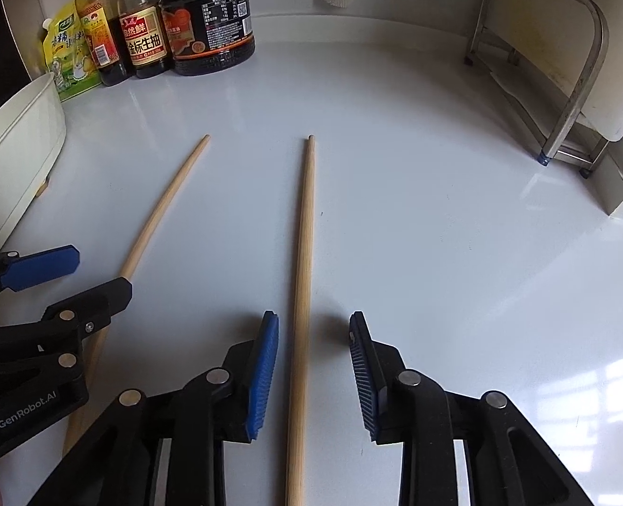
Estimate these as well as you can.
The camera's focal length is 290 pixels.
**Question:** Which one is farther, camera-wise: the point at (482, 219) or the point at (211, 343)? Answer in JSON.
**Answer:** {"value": "point at (482, 219)"}

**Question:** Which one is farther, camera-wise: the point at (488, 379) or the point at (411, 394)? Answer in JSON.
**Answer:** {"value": "point at (488, 379)"}

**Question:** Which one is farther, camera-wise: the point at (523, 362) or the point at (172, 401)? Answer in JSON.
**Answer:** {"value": "point at (523, 362)"}

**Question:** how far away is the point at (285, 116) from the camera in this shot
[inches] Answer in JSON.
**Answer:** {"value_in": 8.3}

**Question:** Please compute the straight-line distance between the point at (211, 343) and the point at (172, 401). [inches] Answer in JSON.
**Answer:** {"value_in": 2.1}

